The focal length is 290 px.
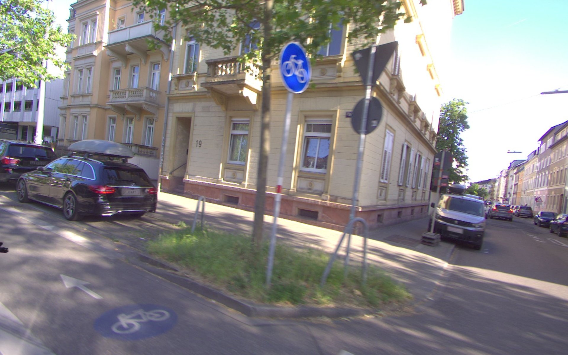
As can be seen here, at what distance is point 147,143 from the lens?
2213cm

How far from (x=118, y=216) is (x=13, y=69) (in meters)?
10.0

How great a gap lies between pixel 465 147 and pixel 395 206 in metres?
17.0

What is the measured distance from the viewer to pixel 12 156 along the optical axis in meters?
9.55

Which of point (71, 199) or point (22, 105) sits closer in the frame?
point (71, 199)

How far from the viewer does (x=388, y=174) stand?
11.8 m

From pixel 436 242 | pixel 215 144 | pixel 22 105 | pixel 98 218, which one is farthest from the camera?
pixel 22 105

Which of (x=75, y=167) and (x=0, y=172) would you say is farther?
(x=0, y=172)

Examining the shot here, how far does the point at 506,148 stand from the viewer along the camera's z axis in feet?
110

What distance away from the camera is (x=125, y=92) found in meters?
21.4

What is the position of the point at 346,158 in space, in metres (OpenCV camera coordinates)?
(1.97, -0.84, 9.46)

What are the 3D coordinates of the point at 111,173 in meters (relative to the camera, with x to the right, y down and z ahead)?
(-4.03, -0.28, 6.77)

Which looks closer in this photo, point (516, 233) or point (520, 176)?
point (516, 233)

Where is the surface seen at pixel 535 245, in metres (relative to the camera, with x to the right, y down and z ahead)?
(11.68, 2.71, 13.60)

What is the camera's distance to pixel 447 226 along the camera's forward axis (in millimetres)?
10327

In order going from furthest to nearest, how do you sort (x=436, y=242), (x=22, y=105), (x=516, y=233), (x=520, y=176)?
1. (x=520, y=176)
2. (x=22, y=105)
3. (x=516, y=233)
4. (x=436, y=242)

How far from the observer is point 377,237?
9.13m

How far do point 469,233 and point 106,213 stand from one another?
10902 millimetres

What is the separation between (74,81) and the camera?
26197 mm

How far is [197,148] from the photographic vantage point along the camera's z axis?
13.1 metres

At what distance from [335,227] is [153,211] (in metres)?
5.43

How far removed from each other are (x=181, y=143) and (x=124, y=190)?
8087 millimetres

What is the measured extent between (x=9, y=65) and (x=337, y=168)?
1396 cm
